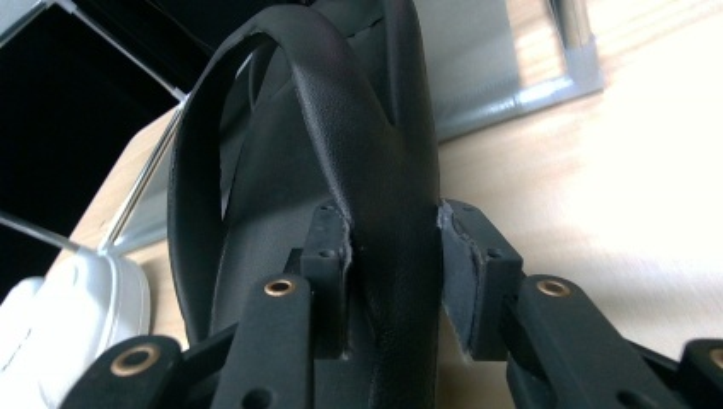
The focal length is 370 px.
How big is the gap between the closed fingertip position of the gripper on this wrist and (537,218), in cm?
7.2

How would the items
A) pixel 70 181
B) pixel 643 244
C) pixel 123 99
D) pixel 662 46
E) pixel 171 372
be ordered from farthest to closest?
1. pixel 123 99
2. pixel 70 181
3. pixel 662 46
4. pixel 643 244
5. pixel 171 372

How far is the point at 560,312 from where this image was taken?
6.1 cm

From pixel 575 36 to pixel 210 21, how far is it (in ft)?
6.014

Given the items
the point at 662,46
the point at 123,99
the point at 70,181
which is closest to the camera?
the point at 662,46

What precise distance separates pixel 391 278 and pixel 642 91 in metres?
0.143

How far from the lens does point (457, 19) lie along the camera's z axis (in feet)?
0.828

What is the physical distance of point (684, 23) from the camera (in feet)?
0.514

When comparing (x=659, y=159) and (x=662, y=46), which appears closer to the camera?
(x=659, y=159)

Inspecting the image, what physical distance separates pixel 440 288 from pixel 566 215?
8.2 cm

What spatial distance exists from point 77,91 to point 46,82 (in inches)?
3.41

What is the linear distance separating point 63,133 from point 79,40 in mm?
381

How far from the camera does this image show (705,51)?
0.145 metres

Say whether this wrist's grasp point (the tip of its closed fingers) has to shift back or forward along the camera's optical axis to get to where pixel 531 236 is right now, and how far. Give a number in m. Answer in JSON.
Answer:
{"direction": "forward", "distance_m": 0.034}

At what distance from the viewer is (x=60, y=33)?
132.4 cm

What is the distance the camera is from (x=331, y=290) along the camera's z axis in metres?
0.071

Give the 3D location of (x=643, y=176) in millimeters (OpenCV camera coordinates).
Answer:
(103, -10, 134)

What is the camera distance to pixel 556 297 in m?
0.065

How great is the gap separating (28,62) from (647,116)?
1705 millimetres

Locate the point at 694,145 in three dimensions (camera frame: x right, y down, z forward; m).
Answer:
(0.117, -0.021, 0.129)

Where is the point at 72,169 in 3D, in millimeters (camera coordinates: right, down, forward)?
(-992, -119, 1264)

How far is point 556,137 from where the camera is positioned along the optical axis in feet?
0.535

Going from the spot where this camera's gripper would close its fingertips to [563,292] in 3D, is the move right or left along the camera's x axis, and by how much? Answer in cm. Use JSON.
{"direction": "right", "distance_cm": 2.8}

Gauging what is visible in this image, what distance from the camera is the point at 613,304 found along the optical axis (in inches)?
4.69

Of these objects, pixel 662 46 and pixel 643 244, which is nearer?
pixel 643 244

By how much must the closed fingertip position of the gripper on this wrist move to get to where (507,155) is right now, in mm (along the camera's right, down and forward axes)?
(60, -29, 61)

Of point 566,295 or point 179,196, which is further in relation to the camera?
point 179,196
